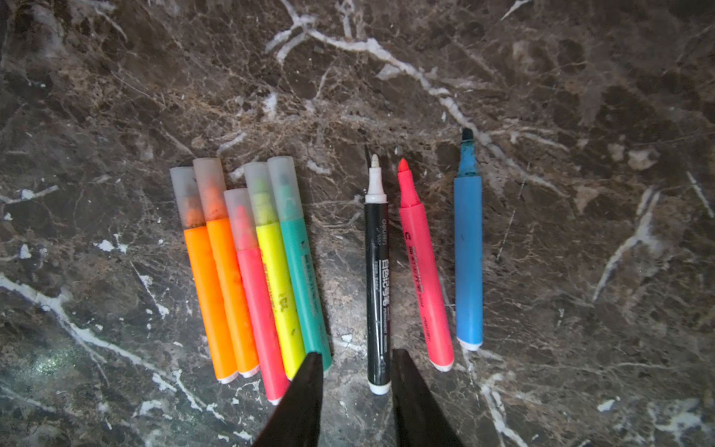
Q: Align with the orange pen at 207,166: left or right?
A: Left
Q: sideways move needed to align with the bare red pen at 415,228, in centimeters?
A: Right by 3.3 cm
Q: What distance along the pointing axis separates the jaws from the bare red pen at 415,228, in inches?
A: Approx. 2.6 in
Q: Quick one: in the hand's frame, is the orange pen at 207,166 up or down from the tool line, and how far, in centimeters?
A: Up by 4.8 cm
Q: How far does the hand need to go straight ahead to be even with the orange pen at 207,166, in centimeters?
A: Approx. 8.7 cm
